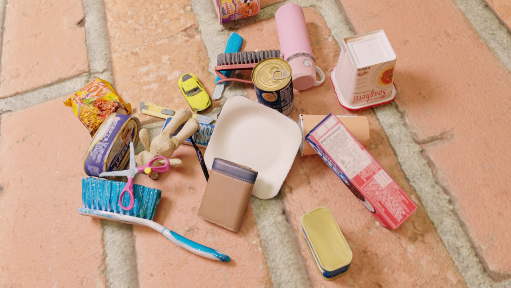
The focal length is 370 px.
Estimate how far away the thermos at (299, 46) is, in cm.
79.6
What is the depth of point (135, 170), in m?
0.66
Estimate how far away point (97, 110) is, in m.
0.80
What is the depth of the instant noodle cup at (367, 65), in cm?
70.3
